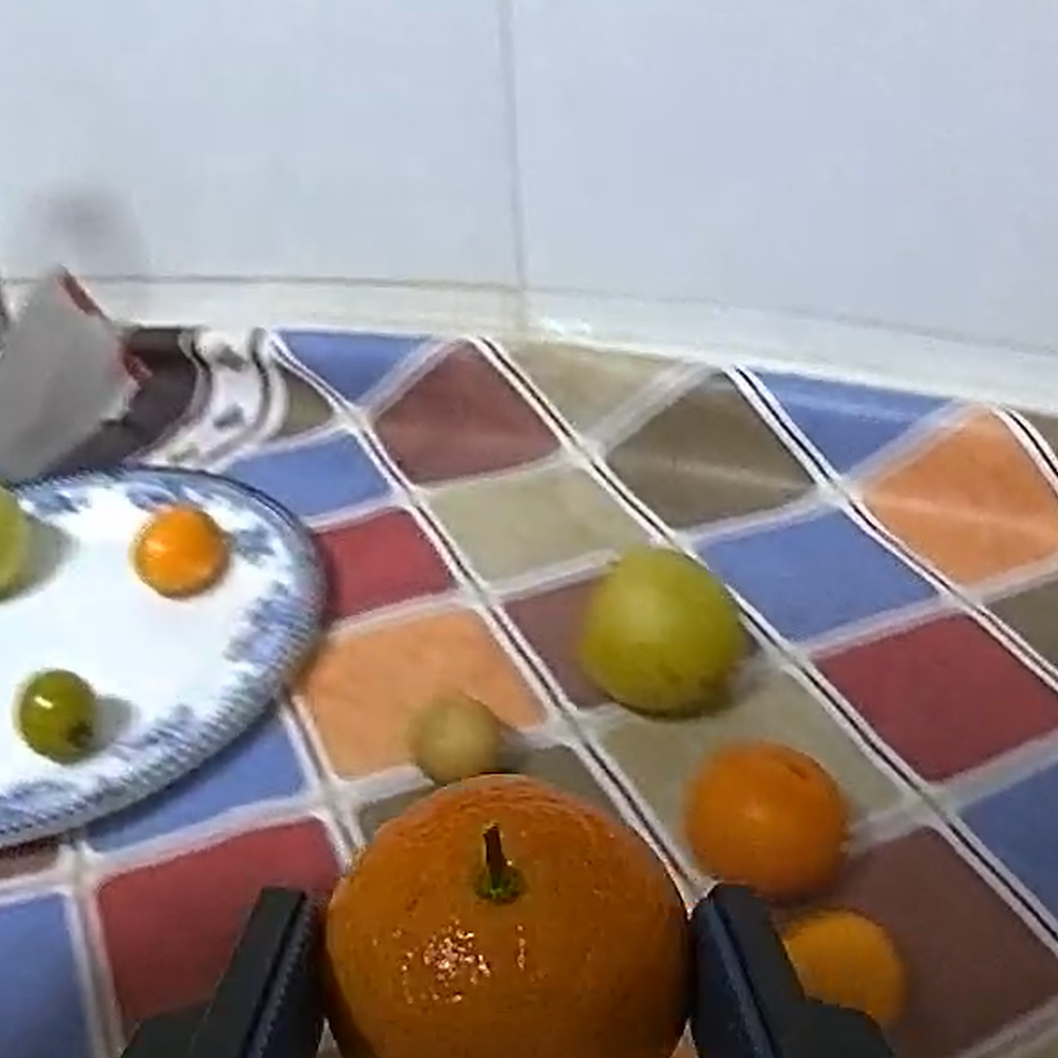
Operator: If the robot finishes with the yellow-green fruit at (x=666, y=637) and moves on to the round orange at (x=505, y=964), is its sideways motion in the image to the left or right?
Robot: left
Operator: A mislabeled point sits on the yellow-green fruit at (x=666, y=637) although it was supposed to mark the small tan fruit at (x=454, y=736). Is the mistake an offset to the left or right?
Robot: right
Operator: If the arm drove the camera straight at either of the small tan fruit at (x=454, y=736) or the round orange at (x=505, y=964) at the same speed, which would leave more time to stop before impact?
Robot: the small tan fruit
Operator: If the camera's view of one object were obstructed by the other after lining them up, which would be getting obstructed, the round orange at (x=505, y=964) or the small tan fruit at (x=454, y=736)?
Robot: the small tan fruit
